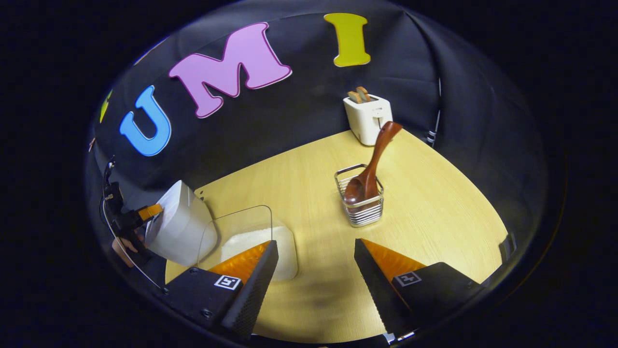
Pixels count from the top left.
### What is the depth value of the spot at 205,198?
The distance from the camera to the spot at 205,198 is 61.6 centimeters.

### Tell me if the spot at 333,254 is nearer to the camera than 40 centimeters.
Yes.

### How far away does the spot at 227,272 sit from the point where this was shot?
The spot at 227,272 sits 7.7 centimeters from the camera.

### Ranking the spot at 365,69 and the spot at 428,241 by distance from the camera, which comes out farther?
Between the spot at 365,69 and the spot at 428,241, the more distant from the lens is the spot at 365,69.

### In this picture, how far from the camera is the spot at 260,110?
From where the picture was taken, the spot at 260,110 is about 48.0 centimeters away.

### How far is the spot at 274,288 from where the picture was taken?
Relative to the camera, the spot at 274,288 sits at a depth of 24.3 centimeters.

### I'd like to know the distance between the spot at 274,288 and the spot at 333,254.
The Euclidean distance from the spot at 274,288 to the spot at 333,254 measures 15.3 centimeters.

